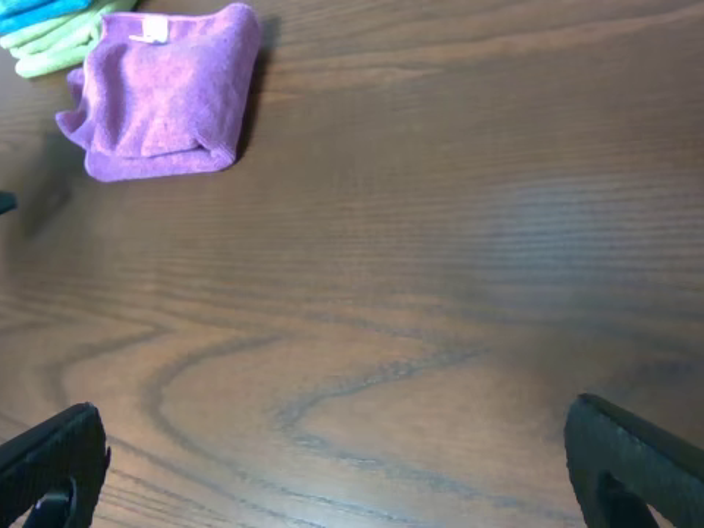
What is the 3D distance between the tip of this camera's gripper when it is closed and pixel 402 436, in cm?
14.3

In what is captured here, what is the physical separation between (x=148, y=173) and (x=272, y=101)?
0.11 meters

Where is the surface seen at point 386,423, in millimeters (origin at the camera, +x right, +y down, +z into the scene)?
(16, 77, 231)

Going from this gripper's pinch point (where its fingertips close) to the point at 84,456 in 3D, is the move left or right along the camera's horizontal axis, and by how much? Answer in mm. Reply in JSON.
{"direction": "left", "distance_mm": 46}

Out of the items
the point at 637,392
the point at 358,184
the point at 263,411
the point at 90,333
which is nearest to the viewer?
the point at 637,392

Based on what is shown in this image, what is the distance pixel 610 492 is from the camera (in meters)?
0.08

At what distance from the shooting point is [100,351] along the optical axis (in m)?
0.32

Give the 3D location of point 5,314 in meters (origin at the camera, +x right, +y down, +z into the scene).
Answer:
(-0.283, 0.041, 0.368)

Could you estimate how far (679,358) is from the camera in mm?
201

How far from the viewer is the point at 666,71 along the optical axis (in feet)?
0.83

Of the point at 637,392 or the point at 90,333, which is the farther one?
the point at 90,333

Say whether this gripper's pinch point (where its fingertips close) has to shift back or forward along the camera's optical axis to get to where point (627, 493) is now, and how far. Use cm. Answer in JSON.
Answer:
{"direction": "back", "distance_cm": 2.2}

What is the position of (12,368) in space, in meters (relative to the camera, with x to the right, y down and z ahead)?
(-0.255, 0.079, 0.340)

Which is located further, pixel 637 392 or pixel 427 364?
pixel 427 364

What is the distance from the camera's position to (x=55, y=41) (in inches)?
18.94

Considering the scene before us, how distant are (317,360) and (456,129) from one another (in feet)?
0.51

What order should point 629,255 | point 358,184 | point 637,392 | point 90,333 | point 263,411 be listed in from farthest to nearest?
point 90,333, point 358,184, point 263,411, point 629,255, point 637,392

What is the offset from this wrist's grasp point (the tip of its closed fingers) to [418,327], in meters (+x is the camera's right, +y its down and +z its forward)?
(0.039, -0.002, 0.150)

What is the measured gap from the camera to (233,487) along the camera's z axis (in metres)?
0.24

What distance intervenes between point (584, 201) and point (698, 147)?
0.06 metres

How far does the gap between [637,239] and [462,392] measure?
4.19 inches

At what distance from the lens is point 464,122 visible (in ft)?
0.93

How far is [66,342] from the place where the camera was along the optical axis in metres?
0.33

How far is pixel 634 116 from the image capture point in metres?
0.25

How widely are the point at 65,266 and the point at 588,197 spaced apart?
368 millimetres

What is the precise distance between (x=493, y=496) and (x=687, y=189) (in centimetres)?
16.4

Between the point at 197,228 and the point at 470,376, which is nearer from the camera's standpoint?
the point at 470,376
